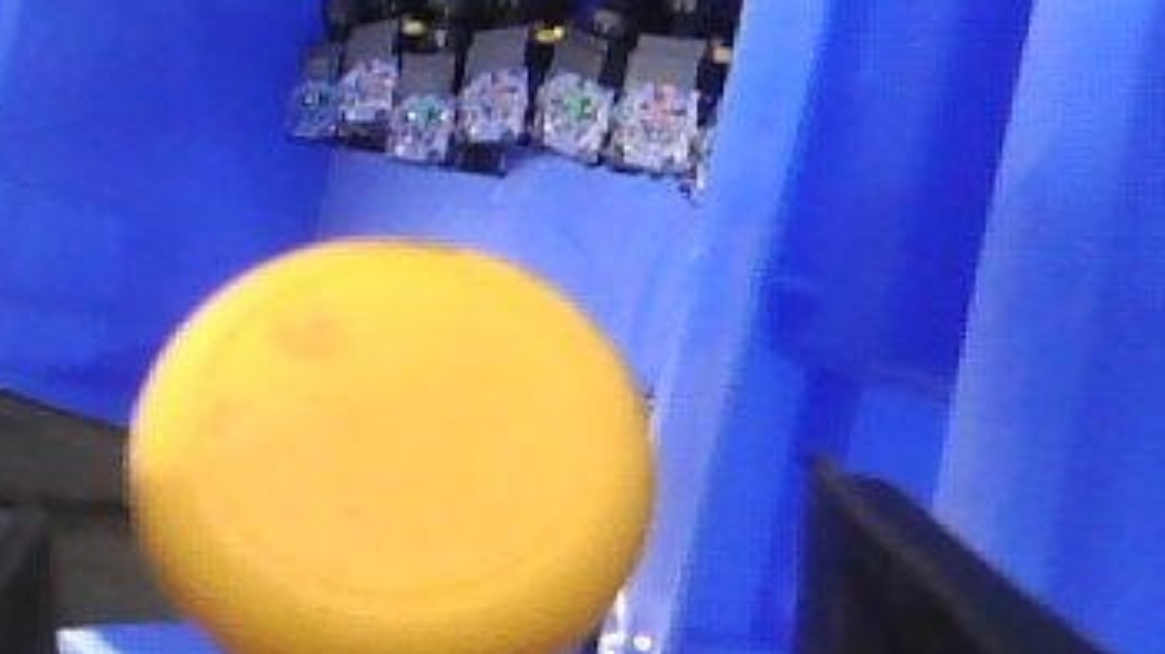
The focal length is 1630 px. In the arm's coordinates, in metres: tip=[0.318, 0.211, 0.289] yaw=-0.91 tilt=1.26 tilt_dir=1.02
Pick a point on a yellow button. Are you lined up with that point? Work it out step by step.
Yellow button: at (389, 453)
Where the gripper would land if lowered straight down: (433, 616)
Error right in the picture ≈ 0.015 m (measured in the arm's xy plane; from this camera angle, the point appears left of the landing spot)
Error up in the picture ≈ 0.000 m
Picture right, in the arm's axes = (cos(yaw), sin(yaw)) = (cos(-0.91), sin(-0.91)) = (0.614, -0.790)
Picture up, in the arm's axes = (-sin(yaw), cos(yaw)) = (0.790, 0.614)
Move = error right * picture right + error up * picture up = 0.015 * (0.614, -0.790) + 0.000 * (0.790, 0.614) = (0.009, -0.012) m
Goal = tip + move = (0.318, 0.211) + (0.009, -0.012) = (0.327, 0.199) m
Length of the move = sqrt(0.009^2 + (-0.012)^2) = 0.015 m
Lined up (within 0.02 m)? 0.015 < 0.02, so yes
